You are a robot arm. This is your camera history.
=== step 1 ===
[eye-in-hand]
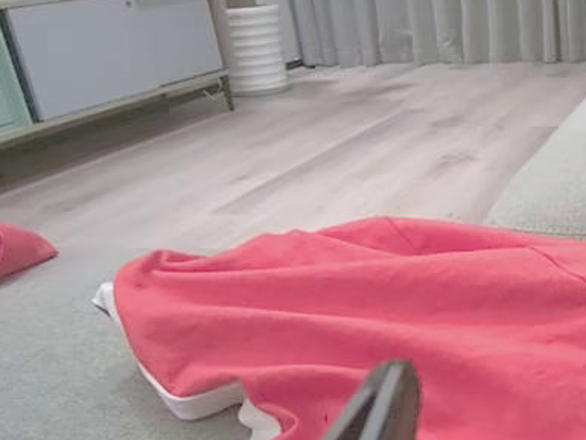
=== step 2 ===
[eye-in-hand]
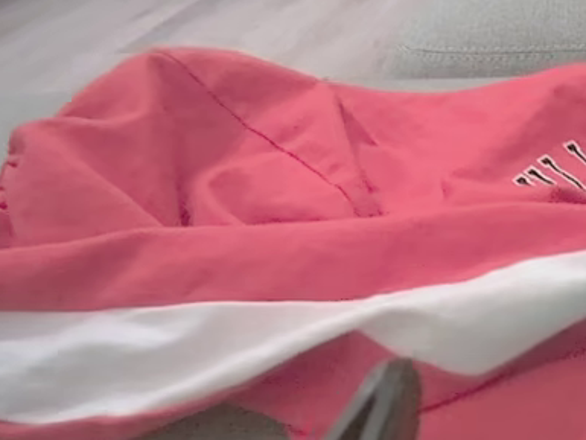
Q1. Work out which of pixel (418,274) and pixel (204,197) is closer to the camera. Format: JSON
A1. {"estimate": "pixel (418,274)"}

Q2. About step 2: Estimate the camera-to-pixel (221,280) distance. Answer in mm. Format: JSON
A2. {"estimate_mm": 216}

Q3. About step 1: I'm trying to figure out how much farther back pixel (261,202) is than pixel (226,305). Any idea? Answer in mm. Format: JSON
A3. {"estimate_mm": 1688}

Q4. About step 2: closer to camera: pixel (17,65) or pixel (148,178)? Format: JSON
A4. {"estimate": "pixel (148,178)"}

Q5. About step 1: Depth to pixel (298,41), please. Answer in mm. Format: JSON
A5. {"estimate_mm": 4363}

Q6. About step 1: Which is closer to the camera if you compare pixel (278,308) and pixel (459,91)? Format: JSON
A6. {"estimate": "pixel (278,308)"}

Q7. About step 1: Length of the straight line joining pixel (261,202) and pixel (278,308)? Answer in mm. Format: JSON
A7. {"estimate_mm": 1706}

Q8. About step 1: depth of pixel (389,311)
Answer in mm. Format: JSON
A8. {"estimate_mm": 325}

